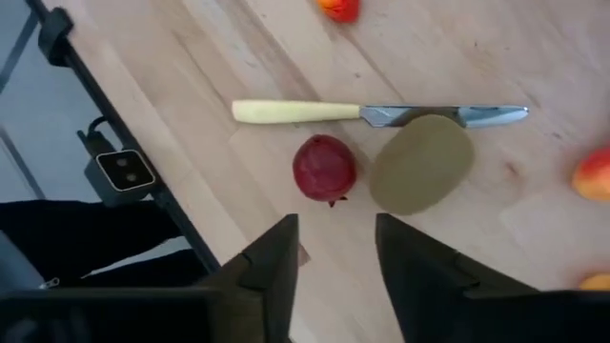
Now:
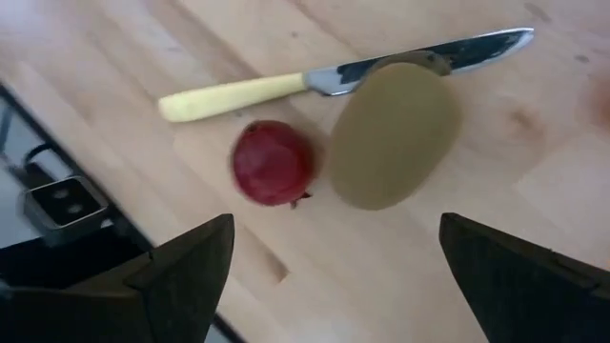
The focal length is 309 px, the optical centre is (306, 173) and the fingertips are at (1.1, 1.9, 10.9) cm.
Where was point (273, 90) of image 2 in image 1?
[333, 113]
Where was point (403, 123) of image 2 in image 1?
[435, 157]
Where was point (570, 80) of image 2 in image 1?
[547, 148]
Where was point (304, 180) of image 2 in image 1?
[347, 186]
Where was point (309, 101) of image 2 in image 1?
[357, 127]
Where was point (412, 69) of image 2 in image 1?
[446, 121]
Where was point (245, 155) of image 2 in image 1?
[308, 159]
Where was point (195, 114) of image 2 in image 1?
[264, 119]
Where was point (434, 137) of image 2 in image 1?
[454, 170]
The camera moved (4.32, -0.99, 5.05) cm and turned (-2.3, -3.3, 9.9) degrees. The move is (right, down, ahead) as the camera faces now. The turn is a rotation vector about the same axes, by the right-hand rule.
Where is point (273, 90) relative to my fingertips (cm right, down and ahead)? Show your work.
Same point in image 1: (333, 113)
Lens distortion: small
With the camera's turn undone = (333, 113) rotated by (2.3, 3.3, -9.9) degrees = (339, 94)
Parallax in x = 339 − 273 = 66 px
Pixels from centre = 339 − 306 = 33 px
Depth = (focal length × move right − pixels from centre × move ahead) / parallax = (309 × 4.32 − 33 × 5.05) / 66 = (1334.88 − 166.65) / 66 = 1168.23 / 66 = 17.7 cm
Right of the camera = (x − centre x) × depth / focal length = (273 − 306) × 17.7 / 309 = -1.9 cm
Down from the camera = (y − centre y) × depth / focal length = (90 − 173) × 17.7 / 309 = -4.8 cm
Offset = (right, down, depth) − fingertips = (-1.9, -4.8, 17.7) − (1.1, 1.9, 10.9) = (-3.0, -6.7, 6.8) cm
Would closing now pinch that exact spot? no
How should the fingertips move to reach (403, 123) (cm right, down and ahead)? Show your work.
Same point in image 1: (435, 157)
Lens distortion: small
With the camera's turn undone = (435, 157) rotated by (2.3, 3.3, -9.9) degrees = (451, 120)
Parallax in x = 451 − 403 = 48 px
Pixels from centre = 451 − 306 = 145 px
Depth = (focal length × move right − pixels from centre × move ahead) / parallax = (309 × 4.32 − 145 × 5.05) / 48 = (1334.88 − 732.25) / 48 = 602.63 / 48 = 12.6 cm
Right of the camera = (x − centre x) × depth / focal length = (403 − 306) × 12.6 / 309 = 4.0 cm
Down from the camera = (y − centre y) × depth / focal length = (123 − 173) × 12.6 / 309 = -2.0 cm
Offset = (right, down, depth) − fingertips = (4.0, -2.0, 12.6) − (1.1, 1.9, 10.9) = (2.9, -3.9, 1.7) cm
Would closing now pinch that exact spot? no
